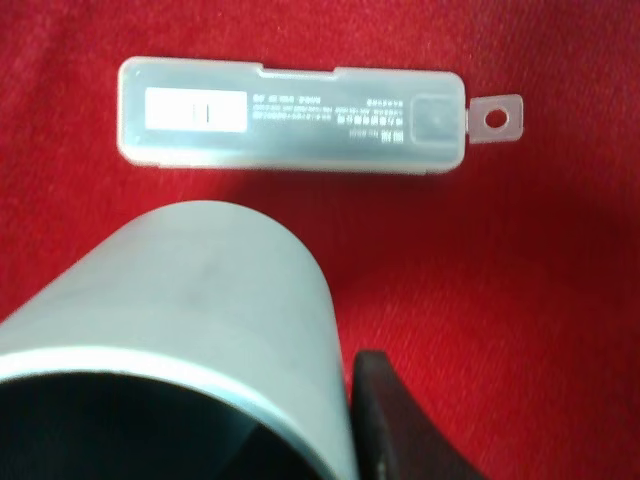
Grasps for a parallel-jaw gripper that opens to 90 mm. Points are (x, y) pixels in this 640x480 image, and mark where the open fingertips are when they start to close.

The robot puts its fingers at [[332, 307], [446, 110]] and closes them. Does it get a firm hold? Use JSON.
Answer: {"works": false, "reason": "finger_hits_object"}

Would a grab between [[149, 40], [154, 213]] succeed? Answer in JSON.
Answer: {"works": false, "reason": "off_balance"}

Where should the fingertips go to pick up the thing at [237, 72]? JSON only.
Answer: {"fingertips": [[322, 45], [322, 202]]}

